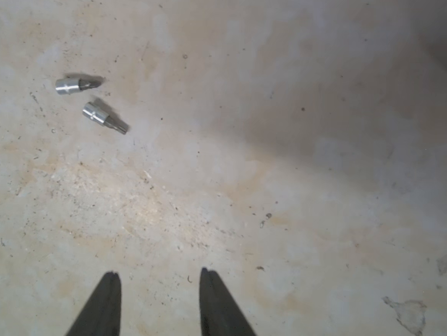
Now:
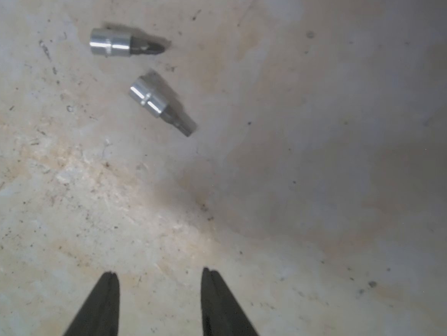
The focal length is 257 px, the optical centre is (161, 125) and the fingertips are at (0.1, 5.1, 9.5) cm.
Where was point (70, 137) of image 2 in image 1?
[56, 149]
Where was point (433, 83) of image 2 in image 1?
[267, 71]
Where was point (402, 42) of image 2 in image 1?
[241, 49]
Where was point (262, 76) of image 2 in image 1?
[162, 87]
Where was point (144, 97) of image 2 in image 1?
[92, 114]
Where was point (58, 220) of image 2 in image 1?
[57, 207]
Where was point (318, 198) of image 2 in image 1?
[216, 160]
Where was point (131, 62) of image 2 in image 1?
[84, 94]
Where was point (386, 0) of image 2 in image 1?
[224, 26]
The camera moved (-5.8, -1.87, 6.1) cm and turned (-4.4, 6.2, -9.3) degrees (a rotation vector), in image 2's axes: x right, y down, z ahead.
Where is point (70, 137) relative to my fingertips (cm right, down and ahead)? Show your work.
In image 1: (56, 149)
Lens distortion: small
Without the rotation = (56, 149) rotated by (4.4, -6.2, 9.3) degrees = (21, 110)
Disparity in x = 21 - 70 = -49 px
Pixels from centre = 21 - 161 = -140 px
Depth = (focal length * move right - pixels from centre * move ahead) / disparity = (257 * (-5.8) - (-140) * 6.1) / (-49) = (-1490.6 - (-854)) / (-49) = -636.6 / (-49) = 13.0 cm
Right of the camera = (x - centre x) * depth / focal length = (70 - 161) * 13.0 / 257 = -4.6 cm
Down from the camera = (y - centre y) * depth / focal length = (137 - 125) * 13.0 / 257 = 0.6 cm
Offset = (right, down, depth) - fingertips = (-4.6, 0.6, 13.0) - (0.1, 5.1, 9.5) = (-4.7, -4.5, 3.5) cm
Would closing now pinch that exact spot? no
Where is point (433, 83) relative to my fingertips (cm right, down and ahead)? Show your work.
In image 1: (267, 71)
Lens distortion: small
Without the rotation = (267, 71) rotated by (4.4, -6.2, 9.3) degrees = (246, 68)
Disparity in x = 246 - 433 = -187 px
Pixels from centre = 246 - 161 = 85 px
Depth = (focal length * move right - pixels from centre * move ahead) / disparity = (257 * (-5.8) - 85 * 6.1) / (-187) = (-1490.6 - 518.5) / (-187) = -2009.1 / (-187) = 10.7 cm
Right of the camera = (x - centre x) * depth / focal length = (433 - 161) * 10.7 / 257 = 11.3 cm
Down from the camera = (y - centre y) * depth / focal length = (83 - 125) * 10.7 / 257 = -1.7 cm
Offset = (right, down, depth) - fingertips = (11.3, -1.7, 10.7) - (0.1, 5.1, 9.5) = (11.2, -6.8, 1.2) cm
Would closing now pinch that exact spot? no
